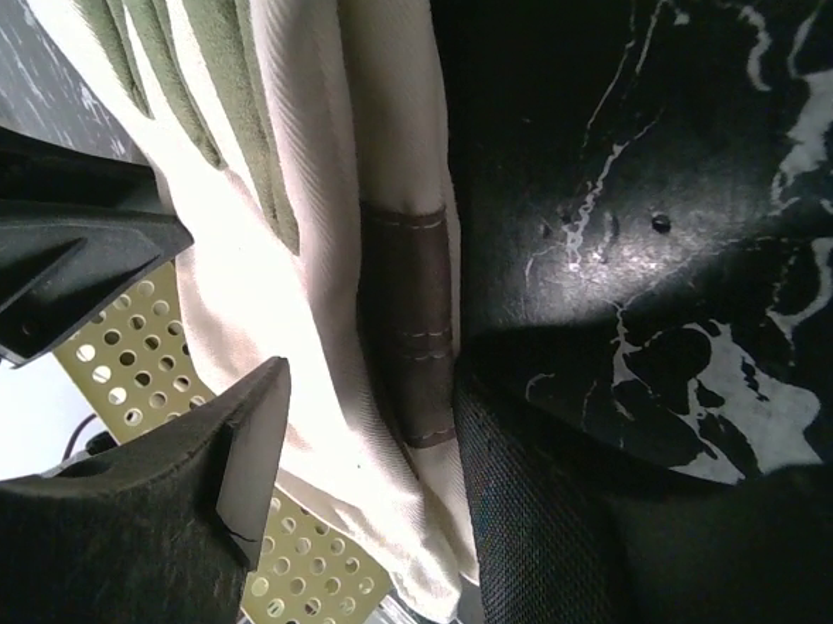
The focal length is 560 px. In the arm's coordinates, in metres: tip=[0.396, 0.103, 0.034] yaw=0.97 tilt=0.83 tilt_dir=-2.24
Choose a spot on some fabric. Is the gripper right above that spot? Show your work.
Fabric: at (318, 75)
Spot straight below the gripper: (420, 332)
Error right in the image ≈ 0.003 m
Error up in the image ≈ 0.086 m
Image right, in the arm's axes = (cos(yaw), sin(yaw)) = (cos(0.97), sin(0.97)) = (0.565, 0.825)
Image up, in the arm's axes = (-sin(yaw), cos(yaw)) = (-0.825, 0.565)
Move = error right × image right + error up × image up = 0.003 × (0.565, 0.825) + 0.086 × (-0.825, 0.565) = (-0.069, 0.051) m
Target = tip + move = (0.396, 0.103) + (-0.069, 0.051) = (0.327, 0.154) m
Distance to move = √((-0.069)² + 0.051²) = 0.086 m
Lined up (within 0.02 m)? 0.086 ≥ 0.02, so no
